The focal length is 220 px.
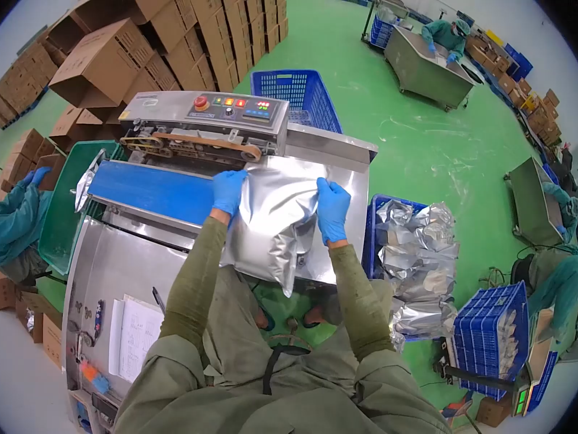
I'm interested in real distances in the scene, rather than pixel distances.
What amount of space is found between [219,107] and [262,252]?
15.31 inches

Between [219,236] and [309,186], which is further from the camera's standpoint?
[309,186]

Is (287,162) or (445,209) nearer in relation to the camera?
(287,162)

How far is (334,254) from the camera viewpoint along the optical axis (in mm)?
438

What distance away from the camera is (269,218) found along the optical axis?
0.466m

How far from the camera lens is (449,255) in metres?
0.754

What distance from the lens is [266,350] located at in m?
0.535

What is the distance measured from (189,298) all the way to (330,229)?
29.7 cm

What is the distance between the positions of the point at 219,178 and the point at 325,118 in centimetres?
88.6

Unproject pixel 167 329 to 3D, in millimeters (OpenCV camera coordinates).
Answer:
(-200, 186, 295)

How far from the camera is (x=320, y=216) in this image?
45.7cm

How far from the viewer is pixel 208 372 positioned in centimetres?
47.0

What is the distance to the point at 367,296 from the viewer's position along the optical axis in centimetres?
40.6

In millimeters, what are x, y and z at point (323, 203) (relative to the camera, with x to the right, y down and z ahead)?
(73, -28, 466)

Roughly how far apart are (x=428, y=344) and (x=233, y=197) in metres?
1.361

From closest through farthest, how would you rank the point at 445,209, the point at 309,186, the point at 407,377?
the point at 407,377, the point at 309,186, the point at 445,209

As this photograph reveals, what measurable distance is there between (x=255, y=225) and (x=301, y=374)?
0.430 m

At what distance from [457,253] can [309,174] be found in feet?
2.437

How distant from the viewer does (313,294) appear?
105.9 cm

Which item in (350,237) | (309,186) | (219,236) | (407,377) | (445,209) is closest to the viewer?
(407,377)

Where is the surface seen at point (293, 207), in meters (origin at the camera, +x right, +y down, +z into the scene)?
(0.011, -0.019, 0.478)

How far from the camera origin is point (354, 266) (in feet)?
1.374

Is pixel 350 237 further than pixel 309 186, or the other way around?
pixel 350 237
